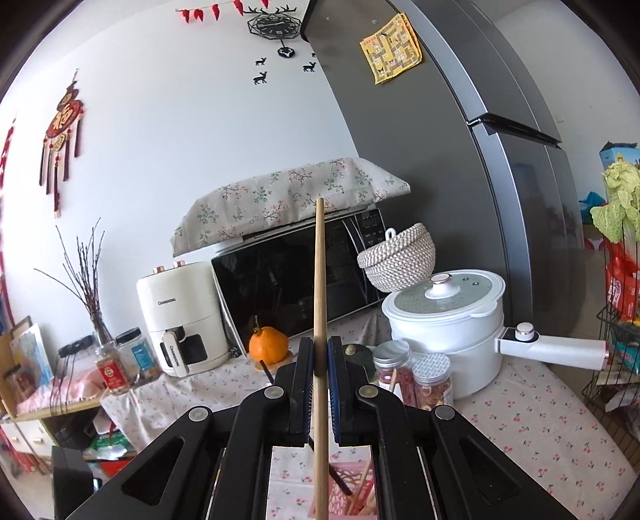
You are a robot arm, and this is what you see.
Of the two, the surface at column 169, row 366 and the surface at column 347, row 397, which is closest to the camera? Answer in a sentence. The surface at column 347, row 397 is closest.
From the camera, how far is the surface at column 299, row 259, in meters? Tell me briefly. Around 0.580 m.
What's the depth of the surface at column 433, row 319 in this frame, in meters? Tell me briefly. Maybe 0.325 m.
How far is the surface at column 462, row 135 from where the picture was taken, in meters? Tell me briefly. About 0.451 m from the camera.
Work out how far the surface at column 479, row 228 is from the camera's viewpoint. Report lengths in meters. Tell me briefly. 0.523 m, roughly.
